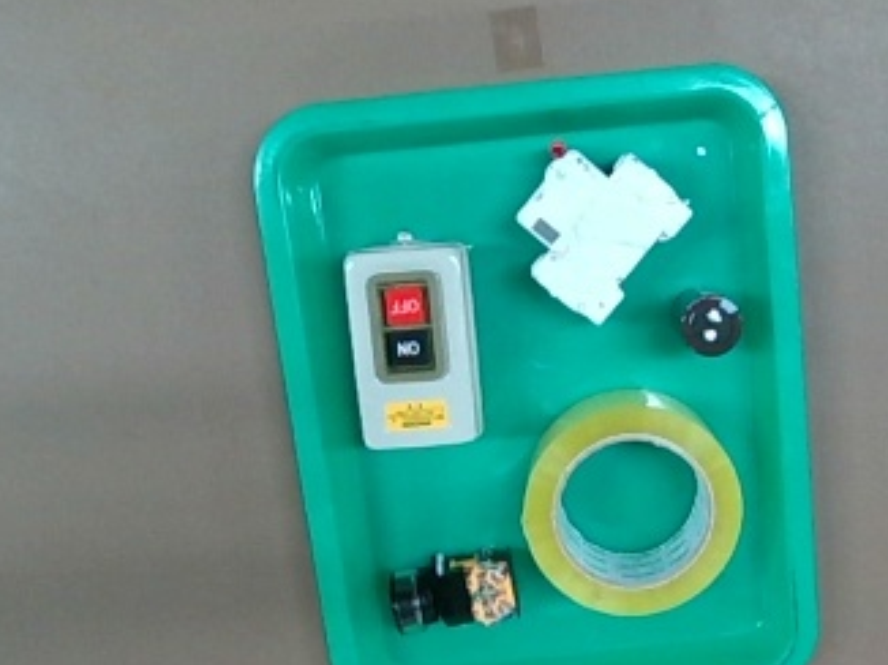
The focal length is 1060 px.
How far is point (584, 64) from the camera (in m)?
0.536
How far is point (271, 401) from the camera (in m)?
0.567
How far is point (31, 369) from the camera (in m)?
0.559
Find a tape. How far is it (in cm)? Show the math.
Location: (652, 579)
Endpoints: (633, 391), (633, 614)
Size in the image = 614 - 391 = 223 px
Physical size ≈ 11.6 cm
Depth = focal length · physical size / size in the image = 1060 · 11.6 / 223 = 55.1 cm
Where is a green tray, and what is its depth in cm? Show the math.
Location: (439, 167)
Endpoints: (292, 425), (801, 371)
Size in the image = √((801 - 292)² + (425 - 371)²) = 512 px
Physical size ≈ 26.3 cm
Depth = focal length · physical size / size in the image = 1060 · 26.3 / 512 = 54.4 cm
